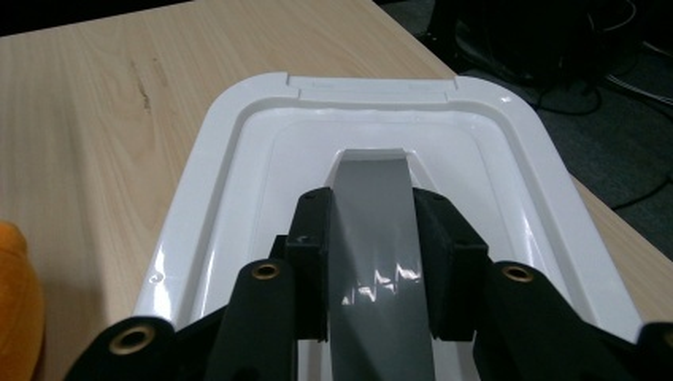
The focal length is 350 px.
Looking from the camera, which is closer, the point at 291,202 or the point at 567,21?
the point at 291,202

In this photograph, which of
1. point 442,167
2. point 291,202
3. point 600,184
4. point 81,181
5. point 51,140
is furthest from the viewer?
point 600,184

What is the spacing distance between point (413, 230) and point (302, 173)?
0.083 metres

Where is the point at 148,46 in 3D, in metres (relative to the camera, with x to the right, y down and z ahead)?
(-0.229, -0.177, 0.419)

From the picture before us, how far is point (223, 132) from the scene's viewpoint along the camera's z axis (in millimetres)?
166

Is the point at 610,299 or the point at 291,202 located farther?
the point at 291,202

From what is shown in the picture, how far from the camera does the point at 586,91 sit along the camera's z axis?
5.009ft

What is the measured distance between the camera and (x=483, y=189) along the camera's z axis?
16.4 cm

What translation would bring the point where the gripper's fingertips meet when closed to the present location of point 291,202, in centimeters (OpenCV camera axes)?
(-2.8, -0.4, 3.5)

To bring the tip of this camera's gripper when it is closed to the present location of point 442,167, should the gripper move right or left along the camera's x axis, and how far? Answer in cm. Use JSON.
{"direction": "right", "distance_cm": 4.3}

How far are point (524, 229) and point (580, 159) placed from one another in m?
1.429

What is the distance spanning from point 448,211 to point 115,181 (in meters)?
0.310

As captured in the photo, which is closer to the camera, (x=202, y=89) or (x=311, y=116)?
(x=311, y=116)

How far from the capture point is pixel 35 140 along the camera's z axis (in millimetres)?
325

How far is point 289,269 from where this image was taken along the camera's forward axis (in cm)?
7.1

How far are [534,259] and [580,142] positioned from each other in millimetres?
1518

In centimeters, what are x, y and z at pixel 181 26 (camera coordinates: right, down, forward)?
(-20.1, -21.7, 44.8)

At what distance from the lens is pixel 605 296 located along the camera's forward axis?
109mm

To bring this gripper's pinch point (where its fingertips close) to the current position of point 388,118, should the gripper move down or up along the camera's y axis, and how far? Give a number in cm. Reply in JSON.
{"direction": "up", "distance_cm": 4.8}

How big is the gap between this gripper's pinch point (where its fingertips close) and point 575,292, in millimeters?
75

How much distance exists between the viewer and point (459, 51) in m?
1.535

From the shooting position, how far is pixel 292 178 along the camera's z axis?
0.519 ft

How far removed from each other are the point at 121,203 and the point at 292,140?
0.200m

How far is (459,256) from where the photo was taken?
0.232 ft

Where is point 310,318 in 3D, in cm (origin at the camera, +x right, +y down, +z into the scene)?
(-0.6, 2.8, 7.5)

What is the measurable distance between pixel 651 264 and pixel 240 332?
357mm

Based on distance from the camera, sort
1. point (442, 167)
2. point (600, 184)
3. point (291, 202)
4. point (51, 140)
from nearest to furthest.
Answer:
point (291, 202) < point (442, 167) < point (51, 140) < point (600, 184)
